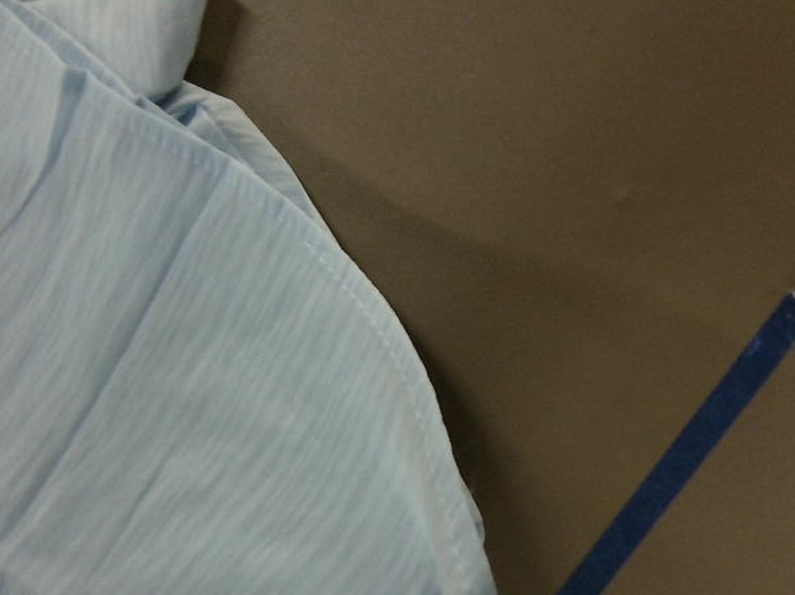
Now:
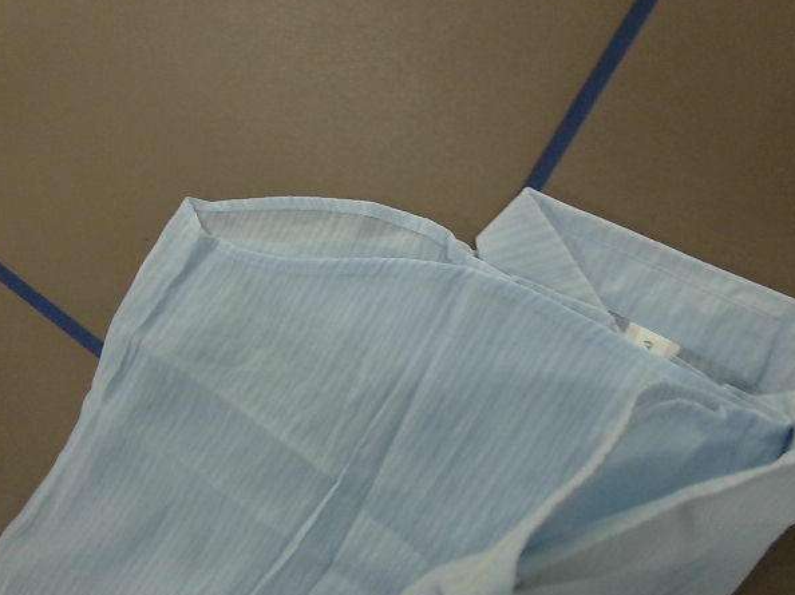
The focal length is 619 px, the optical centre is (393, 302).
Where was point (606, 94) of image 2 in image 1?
out of view
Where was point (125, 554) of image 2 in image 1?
out of view
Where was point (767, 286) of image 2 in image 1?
out of view
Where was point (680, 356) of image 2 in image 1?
out of view
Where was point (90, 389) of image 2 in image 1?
out of view
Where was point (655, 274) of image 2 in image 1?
out of view
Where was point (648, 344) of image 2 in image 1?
out of view
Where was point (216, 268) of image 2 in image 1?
out of view
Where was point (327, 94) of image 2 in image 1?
out of view
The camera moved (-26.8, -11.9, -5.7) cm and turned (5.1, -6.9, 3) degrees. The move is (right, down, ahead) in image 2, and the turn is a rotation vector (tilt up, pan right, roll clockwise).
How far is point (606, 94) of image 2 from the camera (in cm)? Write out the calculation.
Match in image 1: out of view, so can't triangulate
Depth by eye ≈ 31.4 cm
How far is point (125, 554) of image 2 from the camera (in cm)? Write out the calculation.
Match in image 1: out of view, so can't triangulate
Depth by eye ≈ 36.6 cm
